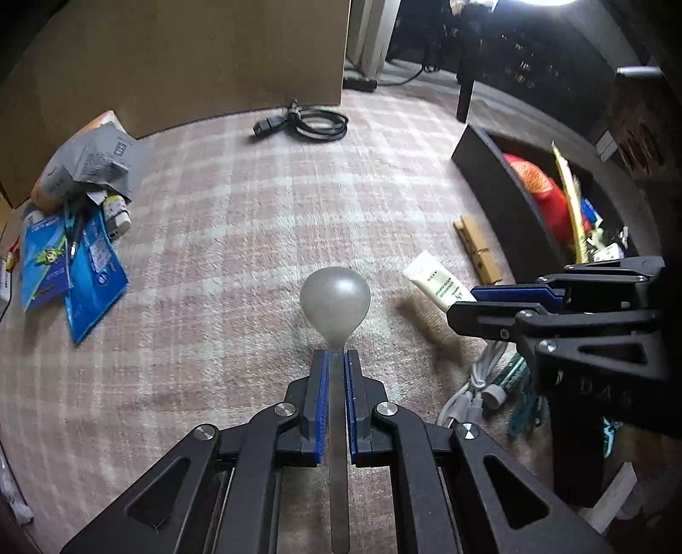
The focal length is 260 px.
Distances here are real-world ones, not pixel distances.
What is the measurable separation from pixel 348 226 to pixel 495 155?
0.142 m

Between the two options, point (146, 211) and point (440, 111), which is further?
point (440, 111)

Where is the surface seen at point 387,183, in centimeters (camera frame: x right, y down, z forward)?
(4.0, -8.3, 19.5)

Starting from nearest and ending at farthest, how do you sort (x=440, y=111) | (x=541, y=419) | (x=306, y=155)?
(x=541, y=419) → (x=306, y=155) → (x=440, y=111)

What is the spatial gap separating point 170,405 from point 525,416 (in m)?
0.216

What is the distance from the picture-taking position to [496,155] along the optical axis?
6.62 inches

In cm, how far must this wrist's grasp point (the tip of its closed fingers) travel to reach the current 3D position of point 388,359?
3.1

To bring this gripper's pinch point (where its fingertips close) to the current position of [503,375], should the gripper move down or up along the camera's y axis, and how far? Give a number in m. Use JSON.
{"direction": "down", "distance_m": 0.021}

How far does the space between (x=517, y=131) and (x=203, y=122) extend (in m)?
0.468

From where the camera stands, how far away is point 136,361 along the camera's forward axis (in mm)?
118

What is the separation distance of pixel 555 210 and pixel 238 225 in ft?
0.861

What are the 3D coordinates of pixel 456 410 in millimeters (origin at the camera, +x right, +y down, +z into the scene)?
(68, 71, 127)

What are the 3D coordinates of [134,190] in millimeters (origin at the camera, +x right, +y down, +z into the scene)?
(-175, -83, 163)

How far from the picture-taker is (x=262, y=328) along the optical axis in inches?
5.47

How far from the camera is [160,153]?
7.34 inches

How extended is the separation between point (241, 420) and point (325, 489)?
0.059 m

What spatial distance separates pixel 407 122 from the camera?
0.800ft

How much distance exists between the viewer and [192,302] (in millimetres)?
138

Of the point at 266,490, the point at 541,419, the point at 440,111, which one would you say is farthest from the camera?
the point at 440,111

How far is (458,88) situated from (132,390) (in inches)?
22.44

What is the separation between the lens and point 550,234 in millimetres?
140

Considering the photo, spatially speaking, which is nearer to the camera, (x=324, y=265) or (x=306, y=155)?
(x=324, y=265)

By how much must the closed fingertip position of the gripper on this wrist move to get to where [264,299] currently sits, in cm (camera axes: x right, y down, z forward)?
(-4.2, -2.8, 1.5)

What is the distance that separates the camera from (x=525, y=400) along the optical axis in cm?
12.5

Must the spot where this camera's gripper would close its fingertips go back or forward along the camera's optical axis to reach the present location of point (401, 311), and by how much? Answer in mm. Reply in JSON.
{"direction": "forward", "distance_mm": 23}

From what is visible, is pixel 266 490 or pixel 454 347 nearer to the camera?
pixel 266 490

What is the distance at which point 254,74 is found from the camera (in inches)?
7.37
